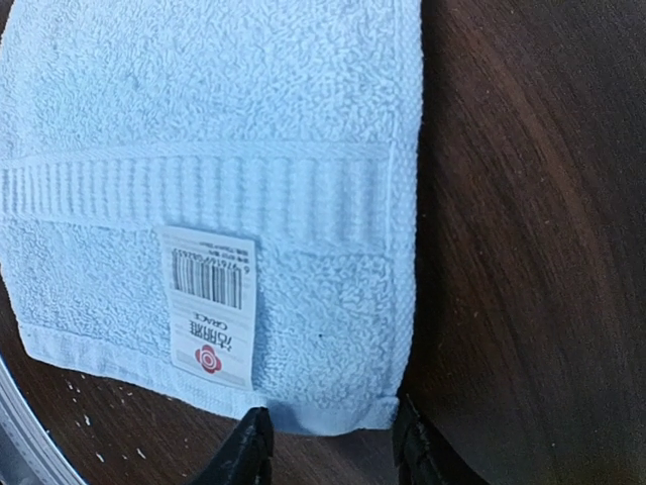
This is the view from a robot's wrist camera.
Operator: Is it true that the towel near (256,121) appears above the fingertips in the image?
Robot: Yes.
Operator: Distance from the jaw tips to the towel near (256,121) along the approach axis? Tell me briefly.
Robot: About 1.7cm along the axis.
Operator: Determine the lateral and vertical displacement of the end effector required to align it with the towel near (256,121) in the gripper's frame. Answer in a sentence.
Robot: Go 1.8cm left and 8.2cm up.
